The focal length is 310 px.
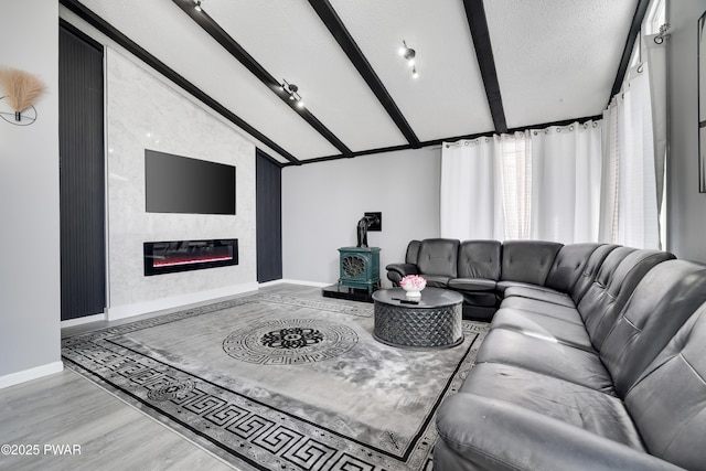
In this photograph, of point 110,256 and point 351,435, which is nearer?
point 351,435

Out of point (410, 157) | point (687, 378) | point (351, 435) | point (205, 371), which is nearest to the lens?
point (687, 378)

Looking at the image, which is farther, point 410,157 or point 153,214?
point 410,157

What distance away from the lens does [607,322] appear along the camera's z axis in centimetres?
173

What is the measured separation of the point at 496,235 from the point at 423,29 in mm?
2781

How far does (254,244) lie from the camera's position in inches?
224

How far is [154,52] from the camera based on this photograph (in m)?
3.83

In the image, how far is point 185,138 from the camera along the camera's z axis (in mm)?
4570

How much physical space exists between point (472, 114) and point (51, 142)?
4.34 metres

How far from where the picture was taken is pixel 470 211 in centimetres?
465

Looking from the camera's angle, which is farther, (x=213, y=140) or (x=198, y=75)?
(x=213, y=140)

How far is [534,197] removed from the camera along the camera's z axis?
4258 millimetres

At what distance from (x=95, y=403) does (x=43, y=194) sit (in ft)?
5.15

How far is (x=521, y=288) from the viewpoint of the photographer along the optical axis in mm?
3332

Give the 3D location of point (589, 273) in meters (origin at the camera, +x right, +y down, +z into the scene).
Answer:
(2.01, 0.32, 2.67)

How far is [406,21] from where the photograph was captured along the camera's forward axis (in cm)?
293

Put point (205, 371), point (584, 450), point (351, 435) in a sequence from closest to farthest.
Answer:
point (584, 450)
point (351, 435)
point (205, 371)

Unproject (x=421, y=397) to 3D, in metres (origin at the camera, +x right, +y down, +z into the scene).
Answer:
(0.44, 1.04, 2.01)

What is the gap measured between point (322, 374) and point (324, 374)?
17 millimetres

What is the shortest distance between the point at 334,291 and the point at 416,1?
12.3 feet

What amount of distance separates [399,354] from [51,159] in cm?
314

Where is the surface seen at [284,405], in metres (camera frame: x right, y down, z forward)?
(-0.42, 1.05, 1.93)

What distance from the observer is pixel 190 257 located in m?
4.67
